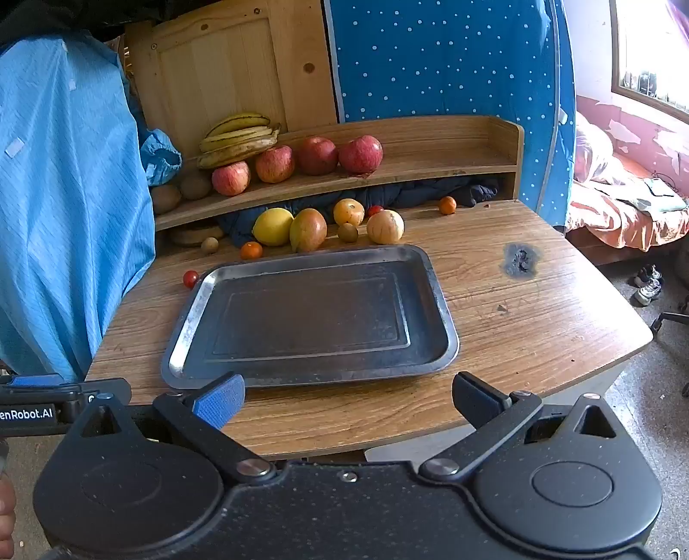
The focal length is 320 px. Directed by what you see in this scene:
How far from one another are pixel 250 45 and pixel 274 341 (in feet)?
1.57

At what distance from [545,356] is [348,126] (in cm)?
46.5

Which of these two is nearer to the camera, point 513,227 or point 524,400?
point 524,400

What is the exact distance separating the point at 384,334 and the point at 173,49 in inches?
22.70

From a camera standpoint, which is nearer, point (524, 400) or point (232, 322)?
point (524, 400)

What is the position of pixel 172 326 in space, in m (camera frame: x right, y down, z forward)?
(-0.221, 0.036, 0.364)

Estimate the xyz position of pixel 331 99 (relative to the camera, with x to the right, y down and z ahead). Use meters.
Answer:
(-0.027, -0.338, 0.478)

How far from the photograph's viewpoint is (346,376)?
10.61 inches

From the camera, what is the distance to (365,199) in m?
0.50

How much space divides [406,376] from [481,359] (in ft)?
0.25

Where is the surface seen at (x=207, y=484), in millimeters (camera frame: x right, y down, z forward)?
(-26, 34, 48)

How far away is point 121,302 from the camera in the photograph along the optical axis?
416 mm

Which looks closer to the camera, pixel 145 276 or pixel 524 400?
pixel 524 400

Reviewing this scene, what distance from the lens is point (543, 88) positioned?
42.6 cm

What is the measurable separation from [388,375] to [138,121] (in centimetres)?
60.4

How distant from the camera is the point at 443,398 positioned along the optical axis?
0.26 m

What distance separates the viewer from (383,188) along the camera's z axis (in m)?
0.49

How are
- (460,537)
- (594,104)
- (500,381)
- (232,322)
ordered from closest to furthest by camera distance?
(460,537) < (500,381) < (232,322) < (594,104)

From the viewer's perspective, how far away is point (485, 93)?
0.48m

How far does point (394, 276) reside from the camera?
1.269ft

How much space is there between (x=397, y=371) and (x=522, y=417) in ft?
0.65

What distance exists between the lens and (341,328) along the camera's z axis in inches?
13.17

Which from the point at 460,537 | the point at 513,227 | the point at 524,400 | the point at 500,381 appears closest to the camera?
the point at 460,537
